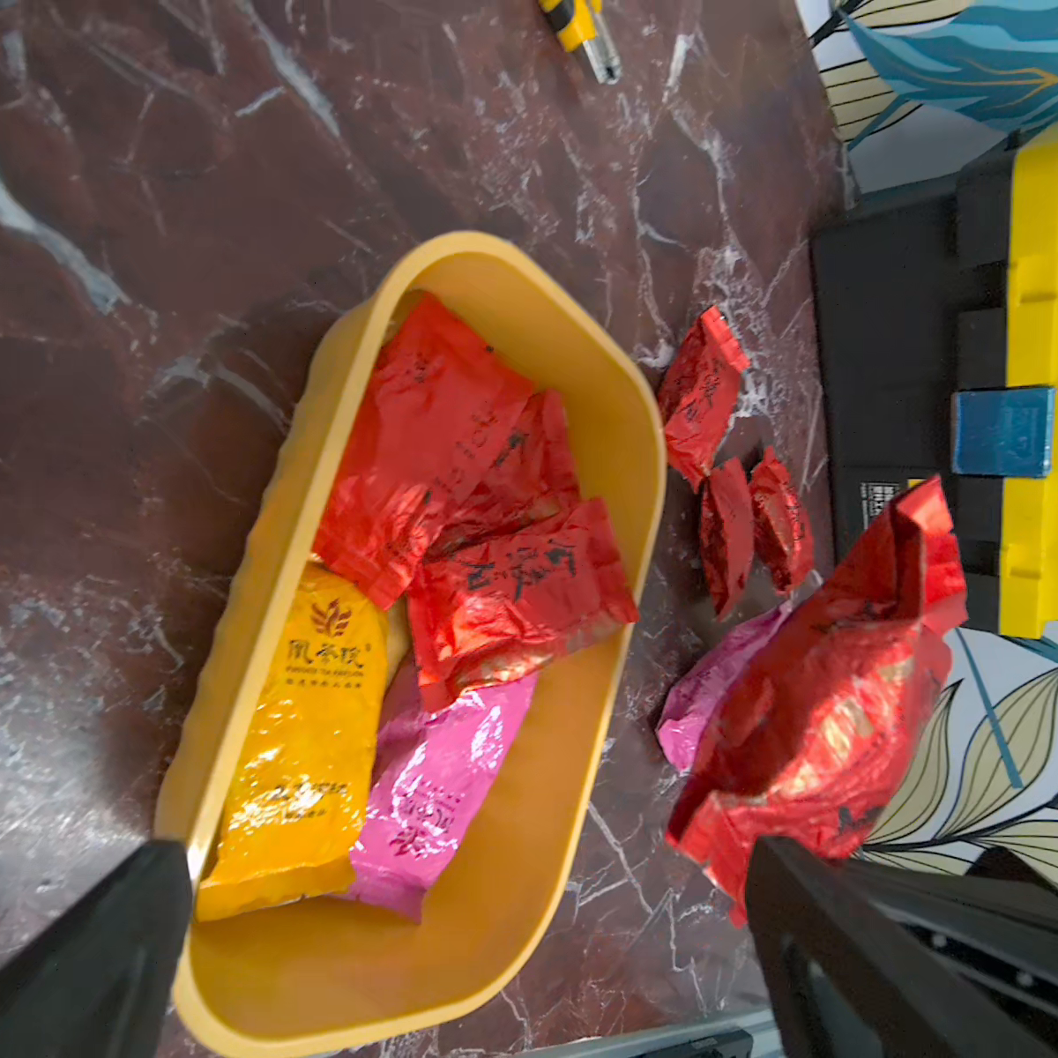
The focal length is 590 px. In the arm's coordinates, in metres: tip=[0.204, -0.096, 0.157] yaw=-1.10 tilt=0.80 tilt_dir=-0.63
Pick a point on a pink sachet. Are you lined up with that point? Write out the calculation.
Pink sachet: pixel (689, 696)
Where the gripper would land if it went straight down: (254, 702)
Gap right in the picture ~ 0.316 m
Gap up in the picture ~ -0.102 m
Picture right, in the arm's axes = (cos(yaw), sin(yaw)) = (cos(-1.10), sin(-1.10)) = (0.454, -0.891)
Picture up, in the arm's axes = (-sin(yaw), cos(yaw)) = (0.891, 0.454)
Move = gap right * picture right + gap up * picture up = 0.316 * (0.454, -0.891) + (-0.102) * (0.891, 0.454) = (0.053, -0.328) m
Target = tip + move = (0.204, -0.096) + (0.053, -0.328) = (0.257, -0.424) m
Distance to move = sqrt(0.053**2 + (-0.328)**2) = 0.332 m
Lined up (within 0.02 m)? 0.332 >= 0.02, so no
